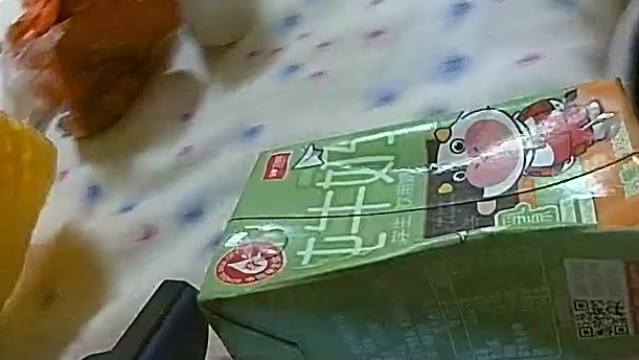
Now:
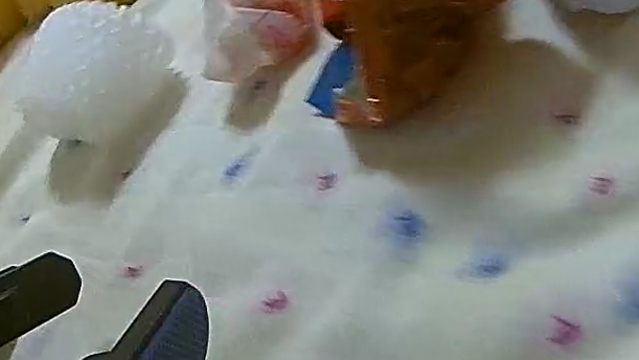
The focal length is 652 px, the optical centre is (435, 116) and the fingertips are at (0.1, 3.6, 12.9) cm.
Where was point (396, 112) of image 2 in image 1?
[94, 125]
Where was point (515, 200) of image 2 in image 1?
[144, 167]
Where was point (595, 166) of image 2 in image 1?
[188, 141]
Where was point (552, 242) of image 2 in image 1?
[157, 188]
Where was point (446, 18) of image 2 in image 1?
[127, 63]
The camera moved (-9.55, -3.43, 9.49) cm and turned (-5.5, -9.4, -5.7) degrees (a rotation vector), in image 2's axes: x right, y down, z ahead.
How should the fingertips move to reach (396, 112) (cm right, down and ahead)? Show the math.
Same point in image 1: (94, 125)
Lens distortion: too large to triangulate
Estimated depth ≈ 19.2 cm
Right of the camera = (x − centre x) × depth ÷ focal length = (396 − 435) × 19.2 ÷ 652 = -1.1 cm
Down from the camera = (y − centre y) × depth ÷ focal length = (112 − 116) × 19.2 ÷ 652 = -0.1 cm
From the fingertips = (right, down, depth) − fingertips = (-1.1, -0.1, 19.2) − (0.1, 3.6, 12.9) = (-1.2, -3.7, 6.3) cm
Would the fingertips close on that exact spot? no
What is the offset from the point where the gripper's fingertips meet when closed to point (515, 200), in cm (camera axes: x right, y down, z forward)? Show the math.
Same point in image 1: (144, 167)
Lens distortion: too large to triangulate
Estimated depth ≈ 16.3 cm
Right of the camera = (x − centre x) × depth ÷ focal length = (515 − 435) × 16.3 ÷ 652 = 2.0 cm
Down from the camera = (y − centre y) × depth ÷ focal length = (200 − 116) × 16.3 ÷ 652 = 2.1 cm
From the fingertips = (right, down, depth) − fingertips = (2.0, 2.1, 16.3) − (0.1, 3.6, 12.9) = (1.9, -1.5, 3.4) cm
Would the fingertips close on that exact spot? no
